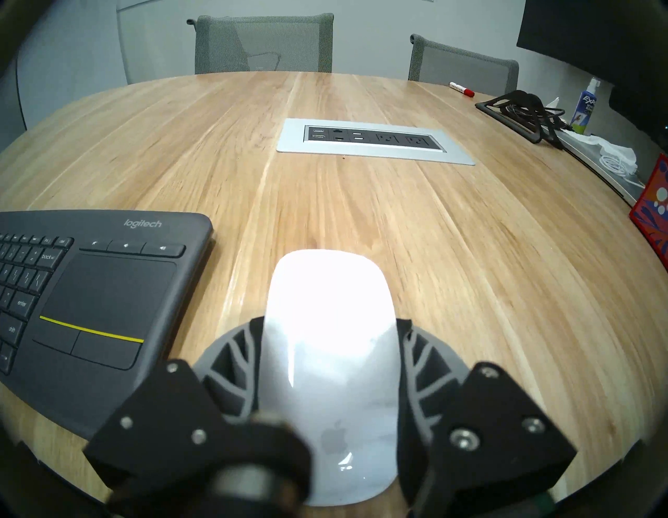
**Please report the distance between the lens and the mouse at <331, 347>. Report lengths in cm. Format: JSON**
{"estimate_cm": 10.6}

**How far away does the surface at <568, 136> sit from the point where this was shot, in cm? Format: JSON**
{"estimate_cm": 46.6}

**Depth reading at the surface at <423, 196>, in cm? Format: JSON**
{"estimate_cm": 24.0}

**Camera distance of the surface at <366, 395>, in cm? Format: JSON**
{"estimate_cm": 9.8}

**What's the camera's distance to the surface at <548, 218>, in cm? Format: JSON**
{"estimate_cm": 23.4}

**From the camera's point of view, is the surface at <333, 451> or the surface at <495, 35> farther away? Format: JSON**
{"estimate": "surface at <495, 35>"}

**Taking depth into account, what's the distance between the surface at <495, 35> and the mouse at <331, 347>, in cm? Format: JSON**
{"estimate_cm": 236.8}

